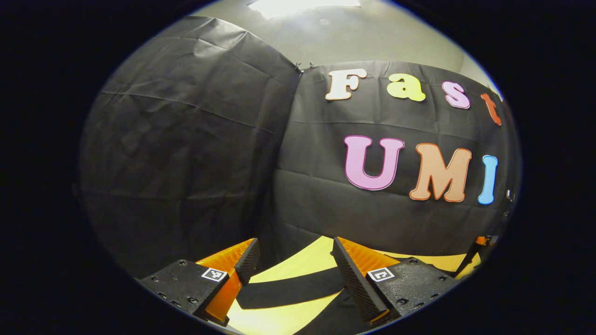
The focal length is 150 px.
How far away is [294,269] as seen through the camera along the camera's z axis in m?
0.400

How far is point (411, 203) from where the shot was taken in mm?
522

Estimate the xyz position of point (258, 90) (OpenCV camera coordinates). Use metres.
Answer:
(-0.223, -0.501, 0.694)

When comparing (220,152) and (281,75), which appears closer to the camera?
(220,152)

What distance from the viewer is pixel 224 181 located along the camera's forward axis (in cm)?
58.0

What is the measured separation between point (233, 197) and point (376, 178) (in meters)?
0.683

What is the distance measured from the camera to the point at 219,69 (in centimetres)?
44.7

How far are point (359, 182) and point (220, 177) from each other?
0.643 m

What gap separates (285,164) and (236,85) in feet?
1.957

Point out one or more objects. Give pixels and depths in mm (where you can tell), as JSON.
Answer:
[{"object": "table", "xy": [298, 265], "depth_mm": 425}, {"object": "garment", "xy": [288, 291]}]

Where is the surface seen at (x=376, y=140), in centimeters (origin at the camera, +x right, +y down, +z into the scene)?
(39.2, -16.1, 65.4)

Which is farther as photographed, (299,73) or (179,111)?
(299,73)

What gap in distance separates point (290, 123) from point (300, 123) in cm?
7.7

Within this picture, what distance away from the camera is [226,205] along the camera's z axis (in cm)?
59.1

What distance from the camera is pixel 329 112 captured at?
2.729ft

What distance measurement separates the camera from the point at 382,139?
63.7 cm

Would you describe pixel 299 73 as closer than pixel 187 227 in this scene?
No

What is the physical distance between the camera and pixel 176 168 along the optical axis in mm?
387
